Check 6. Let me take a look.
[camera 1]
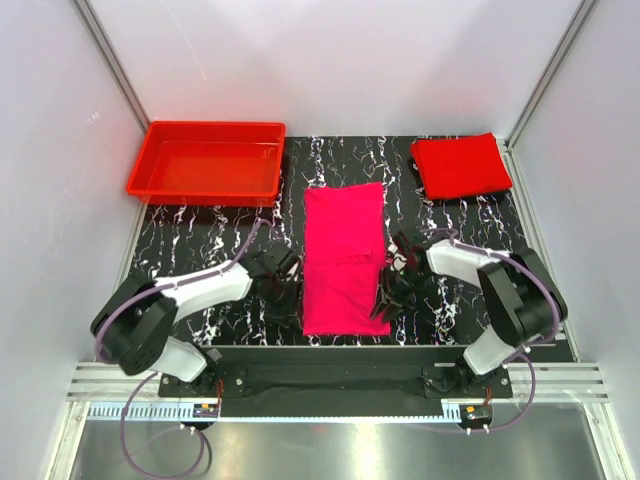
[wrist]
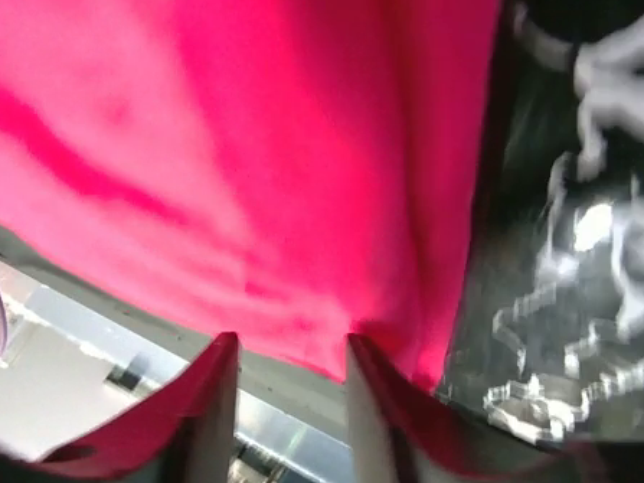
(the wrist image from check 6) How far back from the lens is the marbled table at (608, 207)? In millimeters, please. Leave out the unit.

83

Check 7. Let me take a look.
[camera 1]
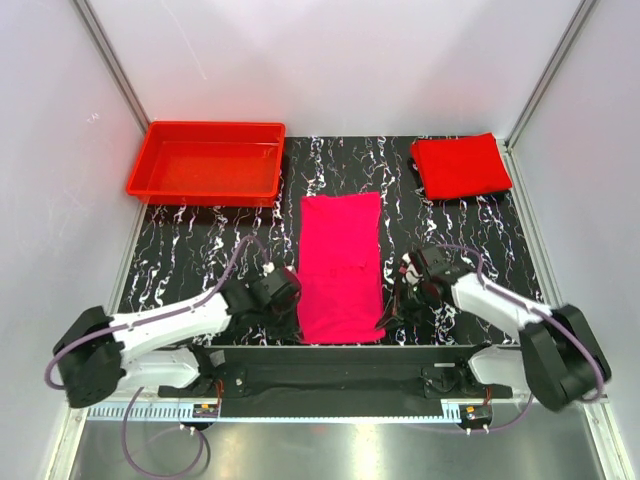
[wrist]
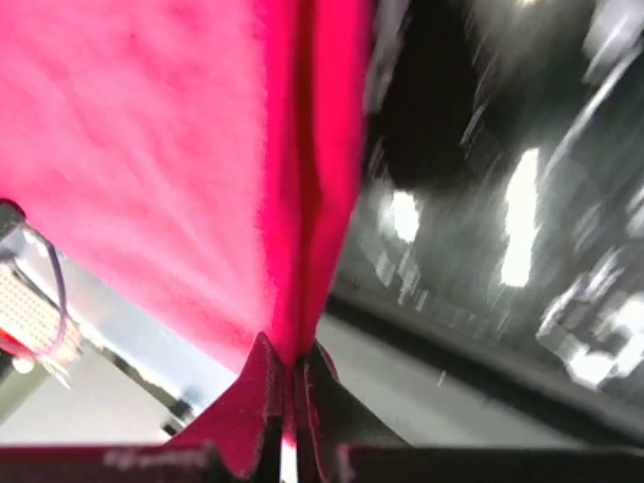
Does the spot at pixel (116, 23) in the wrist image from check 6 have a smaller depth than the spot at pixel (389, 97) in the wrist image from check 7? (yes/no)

yes

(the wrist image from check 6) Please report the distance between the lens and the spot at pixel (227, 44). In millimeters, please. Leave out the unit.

78

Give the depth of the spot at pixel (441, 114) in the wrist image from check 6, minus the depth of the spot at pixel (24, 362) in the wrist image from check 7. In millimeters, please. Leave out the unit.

-1280

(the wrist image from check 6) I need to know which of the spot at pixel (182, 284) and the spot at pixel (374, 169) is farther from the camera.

spot at pixel (182, 284)

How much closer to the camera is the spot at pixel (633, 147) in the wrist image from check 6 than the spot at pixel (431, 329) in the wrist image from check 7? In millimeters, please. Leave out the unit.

122

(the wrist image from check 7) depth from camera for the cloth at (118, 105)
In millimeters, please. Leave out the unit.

168

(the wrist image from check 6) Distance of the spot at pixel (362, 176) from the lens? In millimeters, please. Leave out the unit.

90

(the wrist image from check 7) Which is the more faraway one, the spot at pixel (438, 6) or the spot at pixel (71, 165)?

spot at pixel (71, 165)

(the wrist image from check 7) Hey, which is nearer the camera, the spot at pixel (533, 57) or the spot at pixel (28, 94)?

spot at pixel (533, 57)

